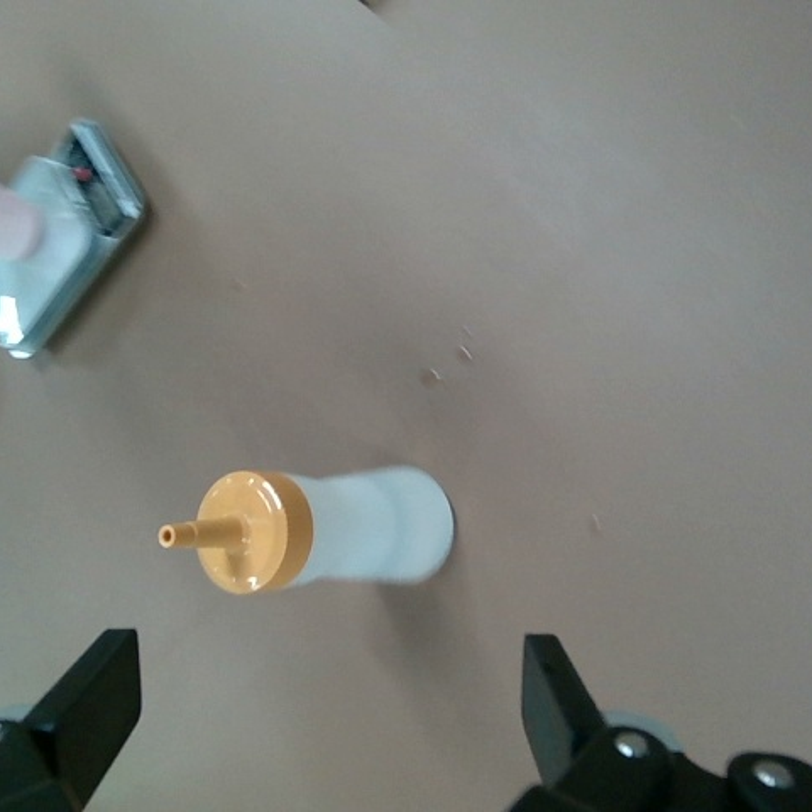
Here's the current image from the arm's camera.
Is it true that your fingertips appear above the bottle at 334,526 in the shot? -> no
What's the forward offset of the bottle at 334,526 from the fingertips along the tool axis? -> 137 mm
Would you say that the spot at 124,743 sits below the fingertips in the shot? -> yes
